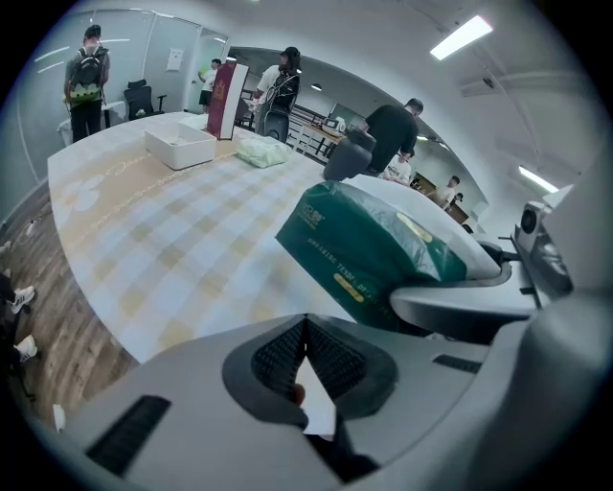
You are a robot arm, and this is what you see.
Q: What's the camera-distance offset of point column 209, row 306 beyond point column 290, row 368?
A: 78 millimeters.
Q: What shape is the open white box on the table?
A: Rectangular
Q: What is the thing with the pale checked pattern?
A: It is a tablecloth covering the table.
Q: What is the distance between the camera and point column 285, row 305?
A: The depth is 182 millimeters.
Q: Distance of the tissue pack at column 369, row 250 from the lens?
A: That's 114 millimeters.
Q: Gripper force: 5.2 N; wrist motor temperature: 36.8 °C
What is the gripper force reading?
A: 5.2 N
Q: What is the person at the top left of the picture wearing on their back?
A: A backpack
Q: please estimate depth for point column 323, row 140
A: 2969 millimeters or so.
